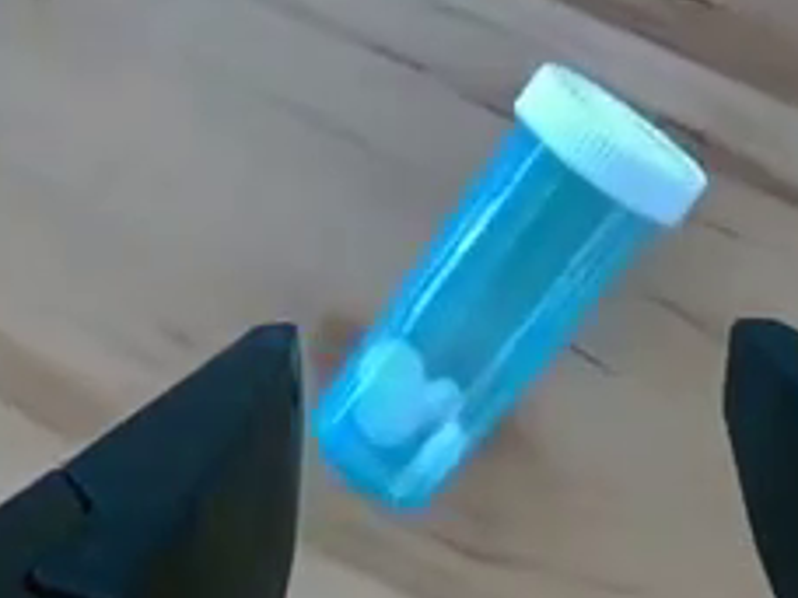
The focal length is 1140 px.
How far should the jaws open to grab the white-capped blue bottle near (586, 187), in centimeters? About 2.3 cm.
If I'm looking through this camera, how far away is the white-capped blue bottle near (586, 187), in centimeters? About 14.9 cm.
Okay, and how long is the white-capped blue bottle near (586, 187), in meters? About 0.065 m.
